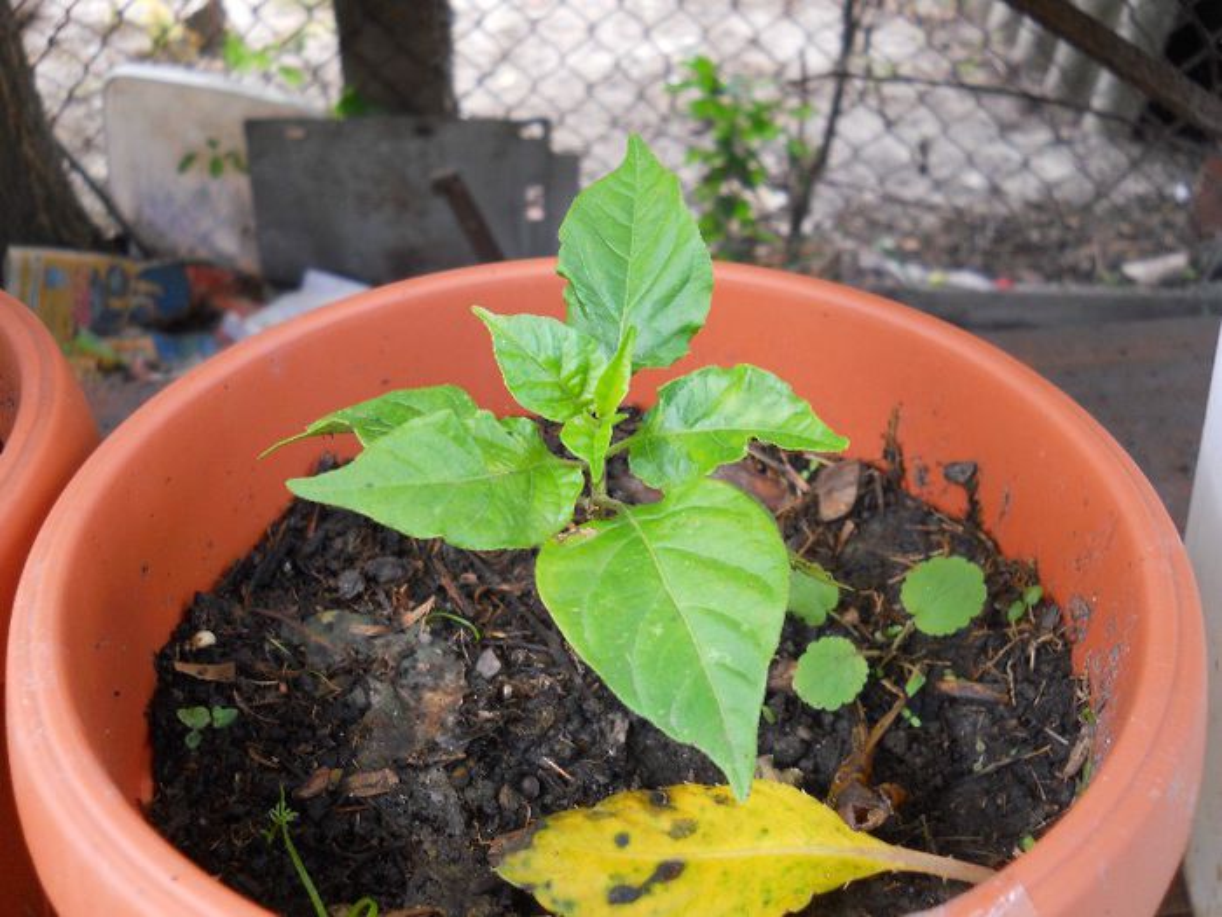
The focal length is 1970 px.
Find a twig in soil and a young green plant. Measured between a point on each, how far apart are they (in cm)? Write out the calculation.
Twig in soil: pixel (859, 778), depth ≈ 51.1 cm
Young green plant: pixel (617, 561), depth ≈ 44.6 cm
Offset across the image ≈ 8.7 cm
Depth offset = 51.1 − 44.6 = 6.5 cm
Distance = √(offset across the image² + depth offset²) = √(8.7² + 6.5²) = 10.9 cm
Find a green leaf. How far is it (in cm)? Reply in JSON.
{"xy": [678, 613], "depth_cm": 43.1}
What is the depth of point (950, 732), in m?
0.52
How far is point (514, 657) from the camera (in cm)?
53.5
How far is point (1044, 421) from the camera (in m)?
0.52
